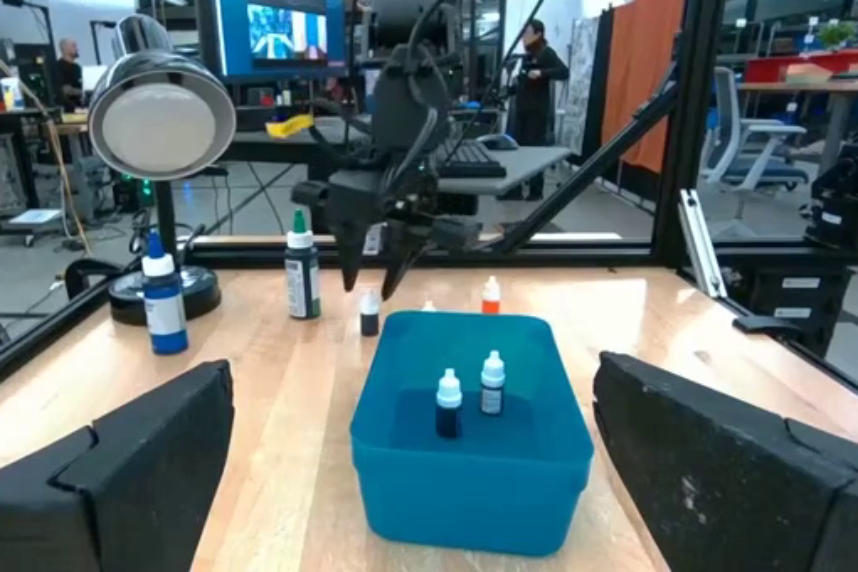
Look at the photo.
(1) Checking alignment with the white cap seen at <450, 396>: does the arm go left or right?
Solution: Hmm, right.
(2) How far is it, along the gripper's heading, from the fingertips to the white cap seen at <450, 396>?
Solution: Something like 24.1 cm.
(3) In the end effector frame, what up/down move lines me up with the white cap seen at <450, 396>?
Solution: Estimate: 16.0 cm down.
